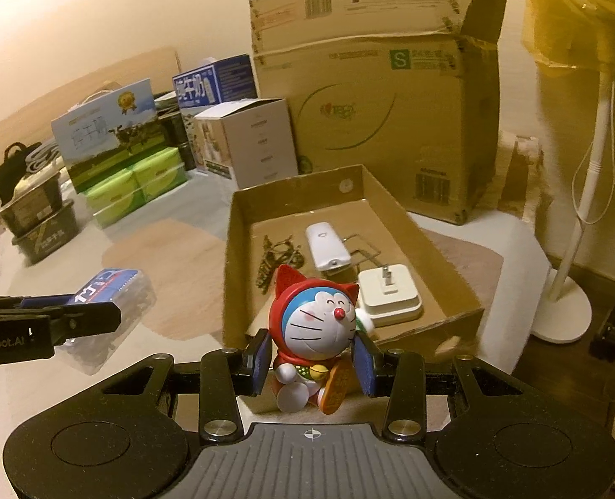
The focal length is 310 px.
For the spot at pixel (77, 336) versus the spot at pixel (391, 24), closer to the camera is the spot at pixel (77, 336).
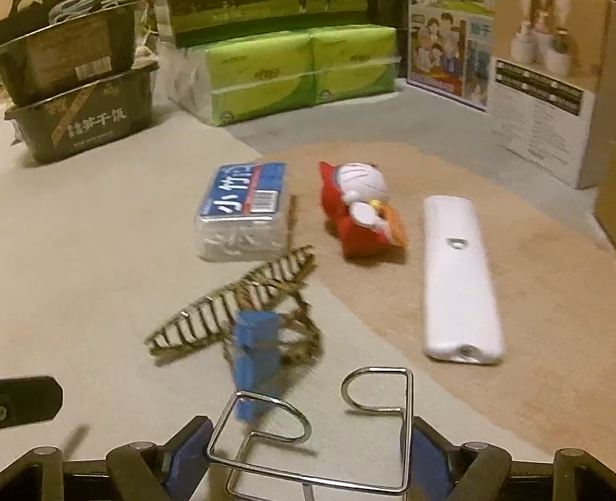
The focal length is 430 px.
For the spot at pixel (394, 253) versus the spot at pixel (147, 425), closer to the camera is the spot at pixel (147, 425).
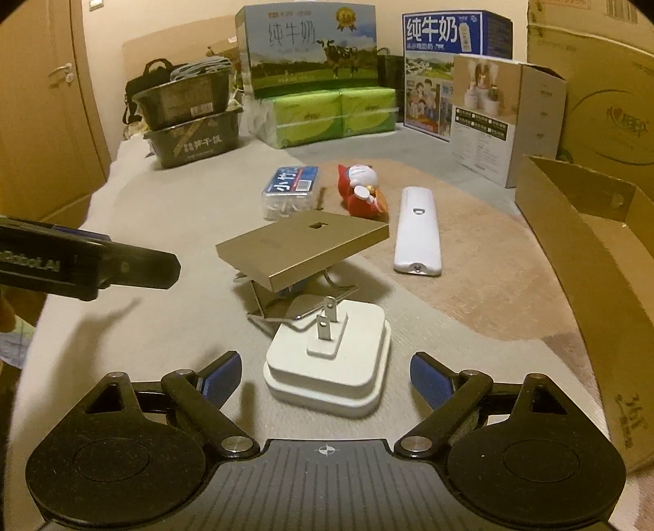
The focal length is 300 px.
For the spot at pixel (329, 232) versus the spot at pixel (500, 187), closer to the camera is the spot at pixel (329, 232).
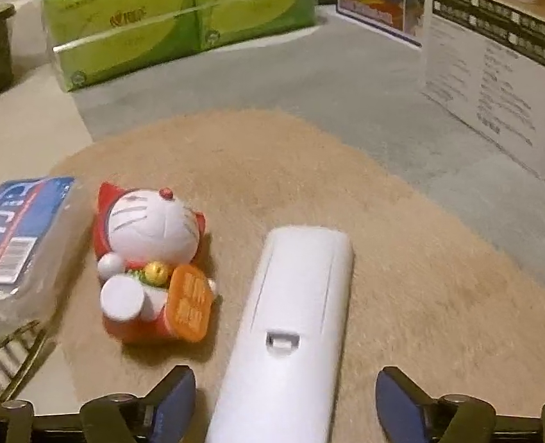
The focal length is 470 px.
For the spot at pixel (385, 321) versus the spot at pixel (229, 33), closer to the camera is the spot at pixel (385, 321).
